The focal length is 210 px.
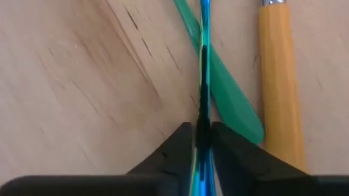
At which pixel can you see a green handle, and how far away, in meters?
[229, 99], 0.089 meters

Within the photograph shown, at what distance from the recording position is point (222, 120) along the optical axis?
0.306 feet

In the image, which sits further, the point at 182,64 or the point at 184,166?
the point at 182,64

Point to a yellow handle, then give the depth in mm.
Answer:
(280, 79), 83 mm

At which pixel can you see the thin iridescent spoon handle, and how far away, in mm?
(202,73), 91 mm

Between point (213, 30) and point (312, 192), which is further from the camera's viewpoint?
point (213, 30)

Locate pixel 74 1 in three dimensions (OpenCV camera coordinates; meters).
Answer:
(-0.041, -0.040, 0.089)

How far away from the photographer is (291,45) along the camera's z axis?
0.085 metres

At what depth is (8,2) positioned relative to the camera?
0.298 feet

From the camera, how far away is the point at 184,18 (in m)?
0.089

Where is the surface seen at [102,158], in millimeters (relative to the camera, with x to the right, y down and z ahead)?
(-30, 25, 90)

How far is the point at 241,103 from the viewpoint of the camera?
0.291ft

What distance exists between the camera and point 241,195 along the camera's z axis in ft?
0.223

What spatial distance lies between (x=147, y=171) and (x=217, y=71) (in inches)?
1.98

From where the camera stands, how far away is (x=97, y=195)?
36 millimetres

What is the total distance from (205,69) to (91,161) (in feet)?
0.201

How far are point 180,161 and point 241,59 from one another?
0.164ft

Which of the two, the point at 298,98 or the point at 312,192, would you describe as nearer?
the point at 312,192

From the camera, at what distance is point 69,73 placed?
8.9 cm

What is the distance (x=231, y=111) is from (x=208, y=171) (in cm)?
2.9
